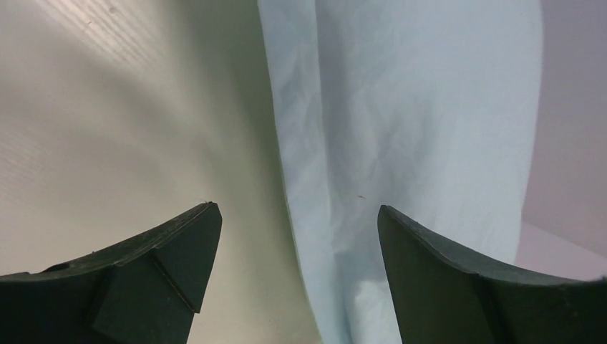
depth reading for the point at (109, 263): 77 mm
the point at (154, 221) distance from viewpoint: 278 mm
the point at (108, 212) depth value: 248 mm
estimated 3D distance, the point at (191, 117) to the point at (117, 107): 55 mm
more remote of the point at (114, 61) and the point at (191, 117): the point at (191, 117)
